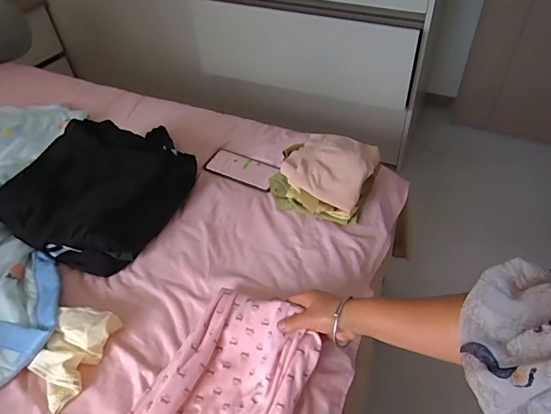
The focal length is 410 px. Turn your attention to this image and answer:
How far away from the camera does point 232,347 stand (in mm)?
600

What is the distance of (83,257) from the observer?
0.72 metres

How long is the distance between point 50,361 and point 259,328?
0.970ft

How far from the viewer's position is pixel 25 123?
3.270ft

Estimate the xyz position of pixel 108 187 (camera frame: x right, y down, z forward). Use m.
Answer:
(-0.294, -0.034, 0.748)

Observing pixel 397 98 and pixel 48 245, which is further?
pixel 397 98

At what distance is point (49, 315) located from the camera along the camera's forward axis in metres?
0.64

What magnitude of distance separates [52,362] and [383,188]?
0.66 meters

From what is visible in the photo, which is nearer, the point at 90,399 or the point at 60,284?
the point at 90,399

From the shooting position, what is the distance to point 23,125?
99.4cm

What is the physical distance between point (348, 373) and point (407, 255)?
57.6 centimetres

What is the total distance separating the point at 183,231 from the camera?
0.79 meters

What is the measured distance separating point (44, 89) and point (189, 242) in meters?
0.77

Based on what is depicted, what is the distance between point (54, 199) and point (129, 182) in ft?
0.42

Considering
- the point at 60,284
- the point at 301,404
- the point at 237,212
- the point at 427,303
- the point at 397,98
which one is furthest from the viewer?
the point at 397,98

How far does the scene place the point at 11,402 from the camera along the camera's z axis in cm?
58.0

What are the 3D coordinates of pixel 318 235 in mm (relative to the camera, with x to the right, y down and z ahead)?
(81, 54, 766)

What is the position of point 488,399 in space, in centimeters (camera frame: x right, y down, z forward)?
(20.6, 18.5, 37.8)

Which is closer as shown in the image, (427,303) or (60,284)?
(427,303)

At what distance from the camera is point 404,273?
1.10 metres

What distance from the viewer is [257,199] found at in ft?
2.82

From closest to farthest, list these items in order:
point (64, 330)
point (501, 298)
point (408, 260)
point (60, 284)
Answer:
point (501, 298), point (64, 330), point (60, 284), point (408, 260)

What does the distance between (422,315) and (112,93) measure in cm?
107.5
